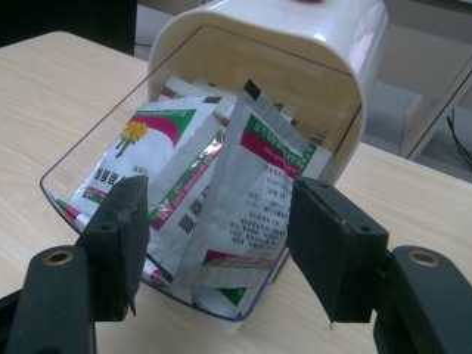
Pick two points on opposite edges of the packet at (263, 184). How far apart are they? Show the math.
Actual size ~ 8.1 cm
Edge pixels: (228, 286), (286, 121)
Apparent size = sqrt((286 - 228)**2 + (286 - 121)**2) = 175 px
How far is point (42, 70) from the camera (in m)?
0.524
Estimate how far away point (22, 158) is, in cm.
37.1
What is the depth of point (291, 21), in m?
0.161
